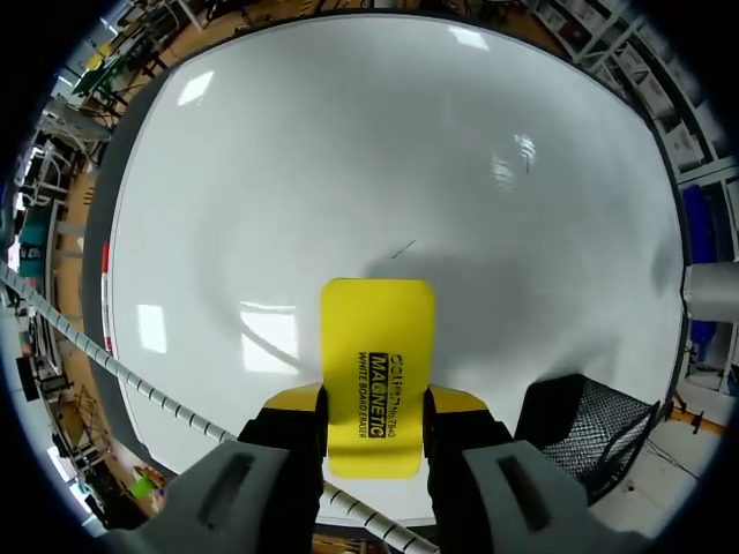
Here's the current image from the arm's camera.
1. How do the eraser at pixel 379,335 and point 517,344 compare, which is closer to the camera?
The eraser at pixel 379,335 is the nearer one.
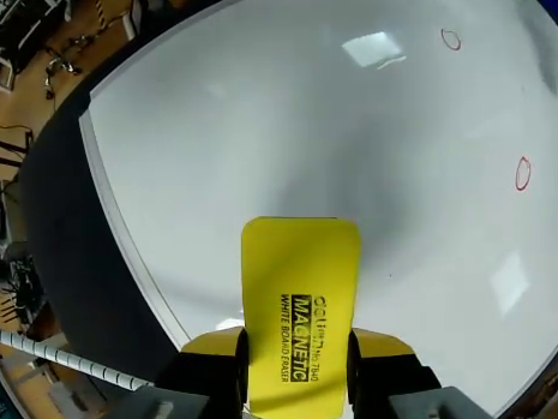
2. How do point 341,391 and point 317,47 compare, which is closer to the camera?
Point 341,391 is the nearer one.
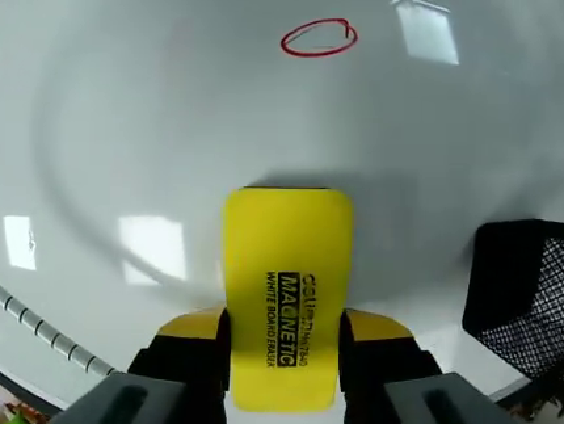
3. How do point 121,314 and the yellow eraser at pixel 286,264 compare, which is closer to the camera?
The yellow eraser at pixel 286,264 is the nearer one.
